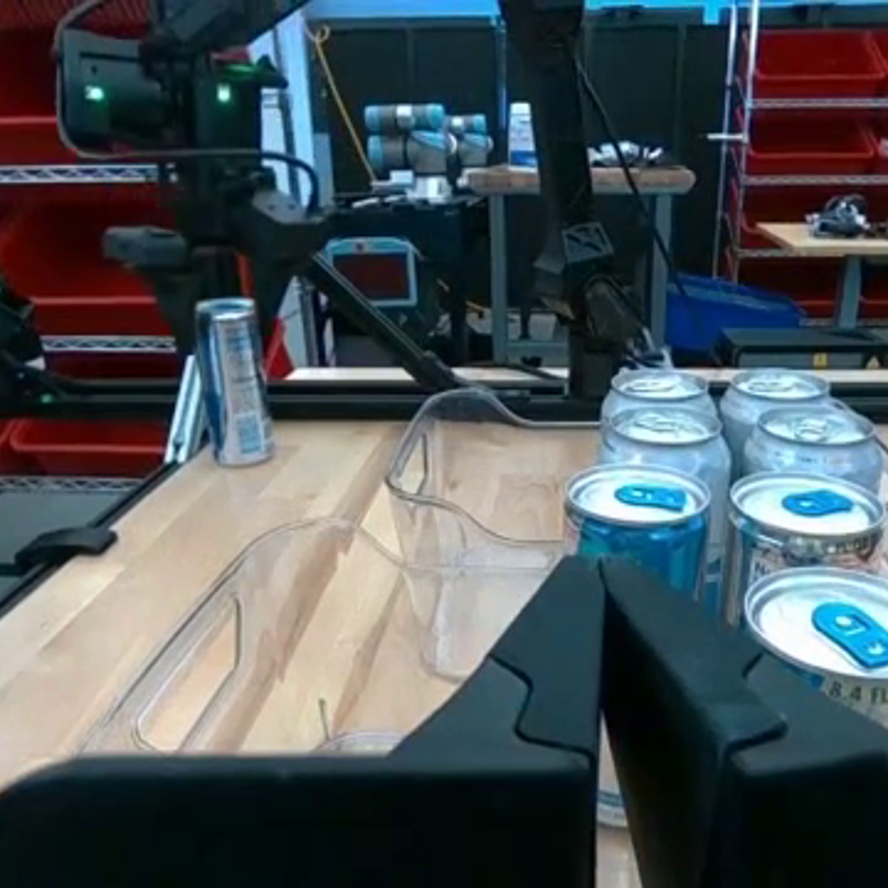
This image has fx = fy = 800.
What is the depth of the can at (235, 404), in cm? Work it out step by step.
Physical span: about 13.9 cm
Endpoints: (221, 300), (244, 464)
Apparent span = sqrt((244 - 221)^2 + (464 - 300)^2) = 166 px
Depth = focal length * physical span / apparent span = 800 * 13.9 / 166 = 67.0 cm
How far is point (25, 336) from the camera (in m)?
0.815
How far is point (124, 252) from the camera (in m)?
0.566
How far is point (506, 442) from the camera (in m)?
0.728
